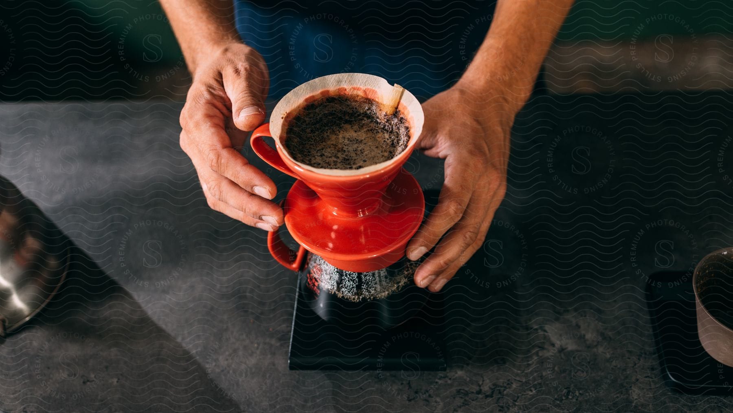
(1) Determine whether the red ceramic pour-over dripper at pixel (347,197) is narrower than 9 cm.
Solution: no
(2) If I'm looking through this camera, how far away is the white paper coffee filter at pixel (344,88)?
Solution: 41.6 cm, roughly.
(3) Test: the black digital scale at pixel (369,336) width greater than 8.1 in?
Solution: no
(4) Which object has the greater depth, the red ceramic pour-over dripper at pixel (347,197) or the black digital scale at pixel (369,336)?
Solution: The black digital scale, I'd say.
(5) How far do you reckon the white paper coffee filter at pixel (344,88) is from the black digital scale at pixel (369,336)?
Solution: My estimate is 22.8 cm.
